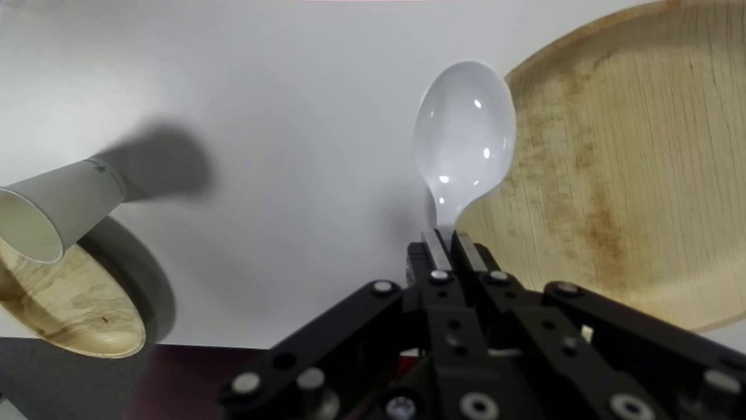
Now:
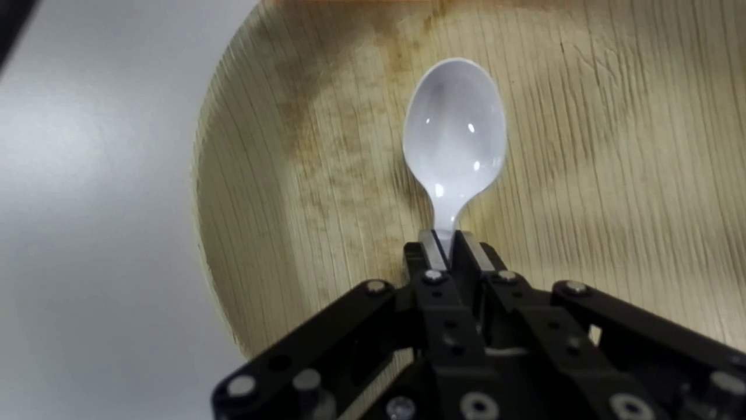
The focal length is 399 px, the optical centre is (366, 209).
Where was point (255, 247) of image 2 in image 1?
[467, 212]
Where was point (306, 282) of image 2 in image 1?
[500, 228]
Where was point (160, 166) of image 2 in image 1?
[388, 169]
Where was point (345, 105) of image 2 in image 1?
[534, 119]
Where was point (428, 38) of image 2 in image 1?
[596, 72]
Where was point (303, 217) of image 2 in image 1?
[499, 189]
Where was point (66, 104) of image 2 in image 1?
[316, 138]
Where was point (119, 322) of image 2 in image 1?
[358, 269]
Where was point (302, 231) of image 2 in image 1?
[498, 198]
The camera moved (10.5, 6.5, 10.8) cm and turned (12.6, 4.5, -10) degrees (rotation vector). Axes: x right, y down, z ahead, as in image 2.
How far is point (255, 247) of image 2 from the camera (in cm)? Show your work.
Same point in image 1: (467, 212)
Lens distortion: small
Corrected for the turn = (467, 212) rotated by (-12.6, -4.5, 10) degrees = (427, 315)
Shift in x = 427 - 255 = 172 px
Pixels from centre = 427 - 366 = 61 px
Depth = (focal length * move right - pixels from centre * move ahead) / shift = (399 * 10.5 - 61 * 10.8) / 172 = (4189.5 - 658.8) / 172 = 3530.7 / 172 = 20.5 cm
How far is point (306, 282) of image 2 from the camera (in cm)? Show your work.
Same point in image 1: (500, 228)
Lens distortion: small
Corrected for the turn = (500, 228) rotated by (-12.6, -4.5, 10) degrees = (458, 338)
Shift in x = 458 - 306 = 152 px
Pixels from centre = 458 - 366 = 92 px
Depth = (focal length * move right - pixels from centre * move ahead) / shift = (399 * 10.5 - 92 * 10.8) / 152 = (4189.5 - 993.6) / 152 = 3195.9 / 152 = 21.0 cm
